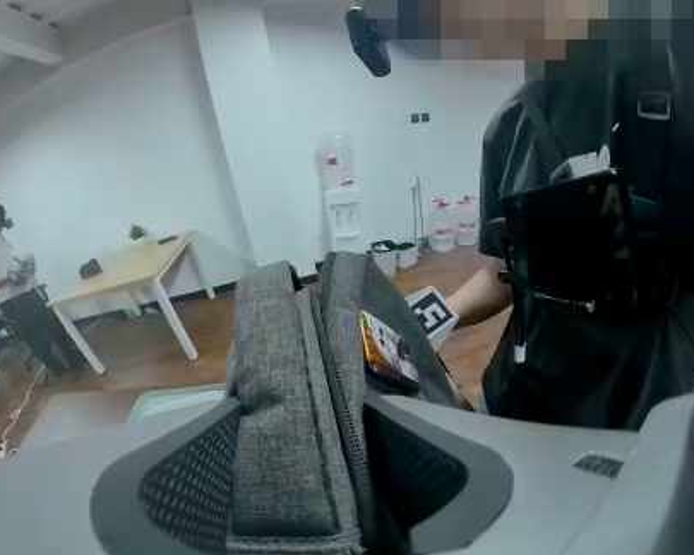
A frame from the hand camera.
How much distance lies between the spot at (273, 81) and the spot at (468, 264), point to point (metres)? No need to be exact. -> Around 2.48 m, point to point.
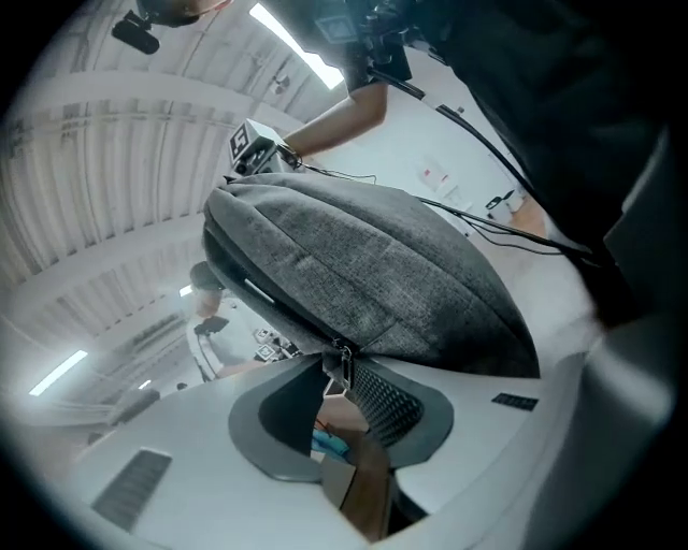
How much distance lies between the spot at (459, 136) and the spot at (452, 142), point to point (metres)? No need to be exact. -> Around 0.14 m, point to point.
